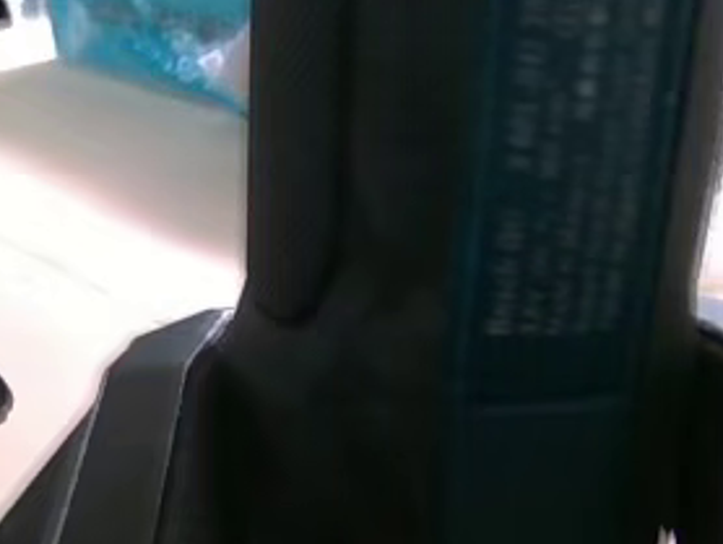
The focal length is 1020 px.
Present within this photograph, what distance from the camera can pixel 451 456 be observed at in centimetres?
7.1

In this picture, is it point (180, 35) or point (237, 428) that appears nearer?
point (237, 428)

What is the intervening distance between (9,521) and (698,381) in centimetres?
5.1

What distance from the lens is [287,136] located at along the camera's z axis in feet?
0.228

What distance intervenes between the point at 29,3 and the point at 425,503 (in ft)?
2.233

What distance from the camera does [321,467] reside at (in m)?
0.075

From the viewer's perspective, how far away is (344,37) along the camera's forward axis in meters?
0.066

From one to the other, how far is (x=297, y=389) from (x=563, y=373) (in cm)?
1.9

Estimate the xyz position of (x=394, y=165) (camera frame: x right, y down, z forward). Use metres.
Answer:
(0.002, -0.007, 0.066)

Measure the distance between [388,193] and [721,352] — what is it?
0.029 meters

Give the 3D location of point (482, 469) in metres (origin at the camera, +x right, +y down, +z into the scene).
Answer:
(0.008, 0.014, 0.071)

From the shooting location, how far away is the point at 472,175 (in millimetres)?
64

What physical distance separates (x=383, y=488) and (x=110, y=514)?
0.020m

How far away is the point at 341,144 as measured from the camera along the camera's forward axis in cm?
6.8

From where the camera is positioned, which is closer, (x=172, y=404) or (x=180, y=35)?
(x=172, y=404)

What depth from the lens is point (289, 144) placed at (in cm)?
6.9

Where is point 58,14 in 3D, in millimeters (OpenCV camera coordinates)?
(-200, -169, 664)

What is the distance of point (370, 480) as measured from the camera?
7.3 cm

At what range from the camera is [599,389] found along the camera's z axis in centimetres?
7.1

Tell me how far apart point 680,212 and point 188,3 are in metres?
0.555

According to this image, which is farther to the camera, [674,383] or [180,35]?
[180,35]
